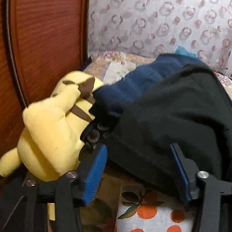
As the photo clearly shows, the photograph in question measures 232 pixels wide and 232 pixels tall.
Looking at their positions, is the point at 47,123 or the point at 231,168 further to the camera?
the point at 47,123

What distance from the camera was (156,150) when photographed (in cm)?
12.3

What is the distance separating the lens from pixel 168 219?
0.467 feet

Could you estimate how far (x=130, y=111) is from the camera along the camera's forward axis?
134 mm

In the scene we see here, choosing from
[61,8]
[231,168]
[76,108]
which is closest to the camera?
[231,168]

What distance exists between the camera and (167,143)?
12.2 cm

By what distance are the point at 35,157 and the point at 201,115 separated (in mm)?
342

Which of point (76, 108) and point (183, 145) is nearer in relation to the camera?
point (183, 145)

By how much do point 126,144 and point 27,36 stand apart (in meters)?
0.61

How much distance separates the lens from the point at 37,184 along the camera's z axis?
0.07 m

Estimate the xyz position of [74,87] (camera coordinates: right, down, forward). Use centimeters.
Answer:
(-11.7, -7.9, 39.3)

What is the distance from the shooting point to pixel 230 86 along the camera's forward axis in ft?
3.18

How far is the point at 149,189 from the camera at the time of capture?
17.6 cm

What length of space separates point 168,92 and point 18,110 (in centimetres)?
60.1

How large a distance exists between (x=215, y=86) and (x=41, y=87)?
71.0 cm

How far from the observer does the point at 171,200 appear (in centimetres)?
16.2

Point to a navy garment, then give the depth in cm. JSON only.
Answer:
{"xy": [140, 85], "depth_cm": 19.1}

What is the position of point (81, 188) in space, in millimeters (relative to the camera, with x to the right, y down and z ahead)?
(-20, 39, 70)

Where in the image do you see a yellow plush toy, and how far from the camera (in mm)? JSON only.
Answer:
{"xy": [51, 132], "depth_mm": 299}
